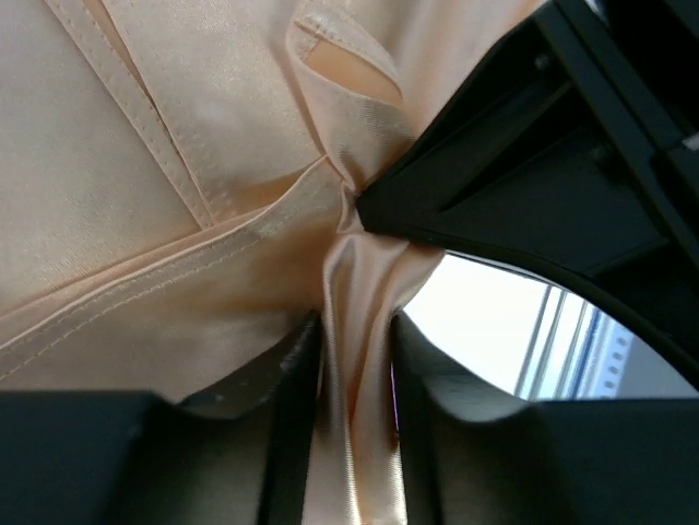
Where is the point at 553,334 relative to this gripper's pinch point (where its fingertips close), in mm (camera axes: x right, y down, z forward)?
(122, 24, 109)

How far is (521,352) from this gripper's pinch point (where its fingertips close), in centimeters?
13.6

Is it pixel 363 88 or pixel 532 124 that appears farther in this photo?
pixel 363 88

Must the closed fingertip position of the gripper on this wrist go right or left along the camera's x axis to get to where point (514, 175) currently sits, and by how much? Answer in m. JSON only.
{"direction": "right", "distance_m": 0.043}

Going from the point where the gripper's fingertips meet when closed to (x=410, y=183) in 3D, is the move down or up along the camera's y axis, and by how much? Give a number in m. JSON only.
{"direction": "up", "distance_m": 0.044}

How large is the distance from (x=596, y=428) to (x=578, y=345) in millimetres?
279

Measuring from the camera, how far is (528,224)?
105 mm

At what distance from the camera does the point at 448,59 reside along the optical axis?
16.3 cm

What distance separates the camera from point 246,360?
13.4 cm

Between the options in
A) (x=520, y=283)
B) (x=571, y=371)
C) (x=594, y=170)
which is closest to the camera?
(x=594, y=170)

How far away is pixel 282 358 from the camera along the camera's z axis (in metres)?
0.10

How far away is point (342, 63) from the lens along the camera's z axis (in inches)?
5.45

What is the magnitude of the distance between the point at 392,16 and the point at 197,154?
0.09 m

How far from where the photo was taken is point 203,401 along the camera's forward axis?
0.07m

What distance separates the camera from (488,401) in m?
0.07

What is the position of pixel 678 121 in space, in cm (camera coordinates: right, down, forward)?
(6.0, -2.6, 7.8)

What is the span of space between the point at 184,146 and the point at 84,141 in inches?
0.93

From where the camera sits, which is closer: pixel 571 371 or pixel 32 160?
pixel 32 160

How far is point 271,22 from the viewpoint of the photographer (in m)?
0.13

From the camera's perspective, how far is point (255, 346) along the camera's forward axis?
13.5 centimetres

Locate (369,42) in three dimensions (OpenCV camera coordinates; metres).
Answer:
(0.005, -0.075, 0.144)

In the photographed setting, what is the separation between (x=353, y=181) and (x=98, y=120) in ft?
0.25

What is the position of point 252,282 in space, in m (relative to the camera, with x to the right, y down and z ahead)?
(-0.031, 0.006, 0.131)

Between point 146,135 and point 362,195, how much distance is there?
2.69 inches

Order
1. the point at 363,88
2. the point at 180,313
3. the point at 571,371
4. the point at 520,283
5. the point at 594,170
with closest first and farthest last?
1. the point at 594,170
2. the point at 180,313
3. the point at 363,88
4. the point at 520,283
5. the point at 571,371

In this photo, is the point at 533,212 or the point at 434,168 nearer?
the point at 533,212

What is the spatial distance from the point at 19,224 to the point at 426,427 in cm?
10.2
